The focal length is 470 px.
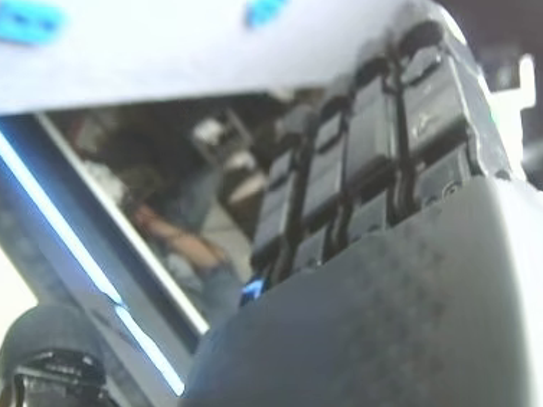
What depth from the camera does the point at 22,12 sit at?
0.295m

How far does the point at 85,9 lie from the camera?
334 mm

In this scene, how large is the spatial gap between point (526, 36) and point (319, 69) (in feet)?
1.161

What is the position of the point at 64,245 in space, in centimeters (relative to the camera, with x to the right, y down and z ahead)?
(-23.6, 4.7, 56.2)

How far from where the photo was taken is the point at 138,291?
59.5 centimetres

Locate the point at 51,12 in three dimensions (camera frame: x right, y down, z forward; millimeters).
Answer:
(-141, -123, 311)

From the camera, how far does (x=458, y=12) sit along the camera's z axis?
0.802 m

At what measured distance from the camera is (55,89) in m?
0.382

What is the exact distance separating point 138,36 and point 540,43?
0.673 m

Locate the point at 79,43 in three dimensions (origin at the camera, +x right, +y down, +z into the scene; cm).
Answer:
(-14.1, -11.9, 35.8)

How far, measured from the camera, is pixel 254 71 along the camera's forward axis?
60.2cm

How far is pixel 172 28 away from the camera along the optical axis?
418 mm

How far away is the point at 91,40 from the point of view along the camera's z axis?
0.364 metres

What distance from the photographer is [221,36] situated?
0.482 m
